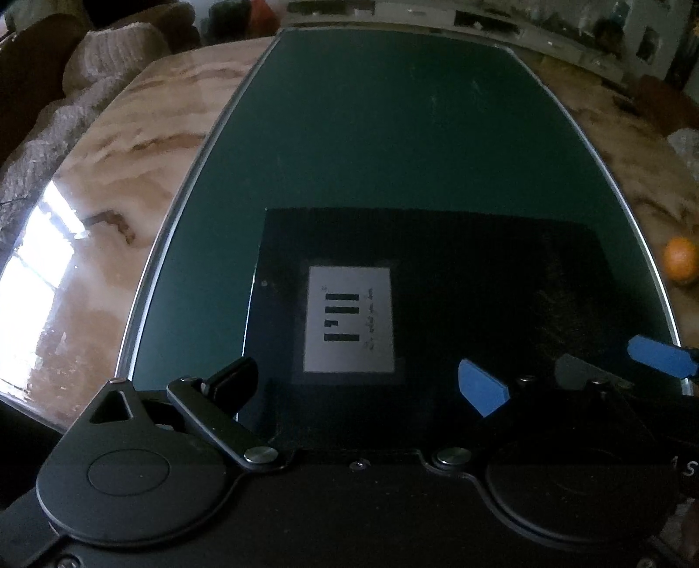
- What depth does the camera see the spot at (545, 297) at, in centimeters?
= 19.1
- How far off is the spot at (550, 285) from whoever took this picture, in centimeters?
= 19.6
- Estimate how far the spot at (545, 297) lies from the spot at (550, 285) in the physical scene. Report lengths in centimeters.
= 1.1
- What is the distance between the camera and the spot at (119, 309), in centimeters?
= 25.1
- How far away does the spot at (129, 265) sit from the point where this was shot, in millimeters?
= 276
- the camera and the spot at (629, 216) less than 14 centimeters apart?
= no
